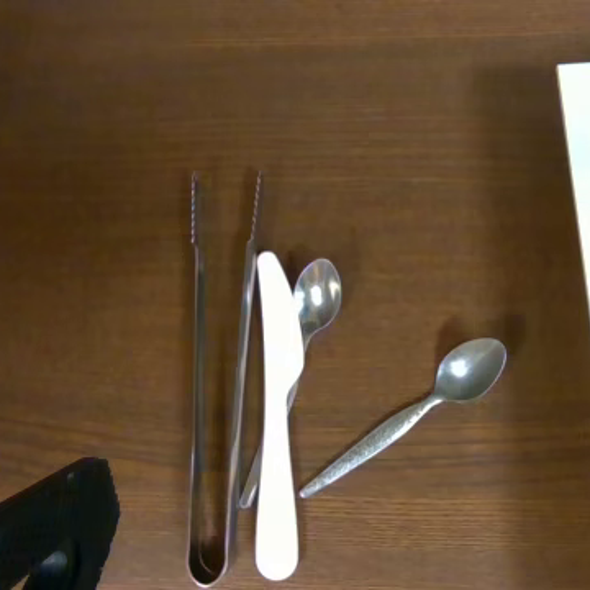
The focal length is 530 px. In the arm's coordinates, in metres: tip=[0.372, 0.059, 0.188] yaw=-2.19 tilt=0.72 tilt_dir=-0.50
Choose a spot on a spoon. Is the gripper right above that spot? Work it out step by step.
Spoon: pixel (472, 363)
Going straight down, the gripper lands at: (402, 453)
Gap right in the image ≈ 0.037 m
Gap up in the image ≈ 0.047 m
Image right, in the arm's axes = (cos(yaw), sin(yaw)) = (cos(-2.19), sin(-2.19)) = (-0.580, -0.814)
Image up, in the arm's axes = (-sin(yaw), cos(yaw)) = (0.814, -0.580)
Move = gap right * image right + gap up * image up = 0.037 * (-0.580, -0.814) + 0.047 * (0.814, -0.580) = (0.017, -0.057) m
New position = tip + move = (0.372, 0.059) + (0.017, -0.057) = (0.389, 0.002) m
Distance to move = sqrt(0.017^2 + (-0.057)^2) = 0.059 m
Lined up (within 0.02 m)? 0.059 >= 0.02, so no
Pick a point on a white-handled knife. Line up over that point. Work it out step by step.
White-handled knife: pixel (282, 336)
Going straight down, the gripper lands at: (402, 453)
Gap right in the image ≈ -0.068 m
Gap up in the image ≈ 0.062 m
Image right, in the arm's axes = (cos(yaw), sin(yaw)) = (cos(-2.19), sin(-2.19)) = (-0.580, -0.814)
Image up, in the arm's axes = (-sin(yaw), cos(yaw)) = (0.814, -0.580)
Move = gap right * image right + gap up * image up = -0.068 * (-0.580, -0.814) + 0.062 * (0.814, -0.580) = (0.090, 0.019) m
New position = tip + move = (0.372, 0.059) + (0.090, 0.019) = (0.462, 0.078) m
Distance to move = sqrt(0.090^2 + 0.019^2) = 0.092 m
Lined up before the move (within 0.02 m)? 0.092 >= 0.02, so no
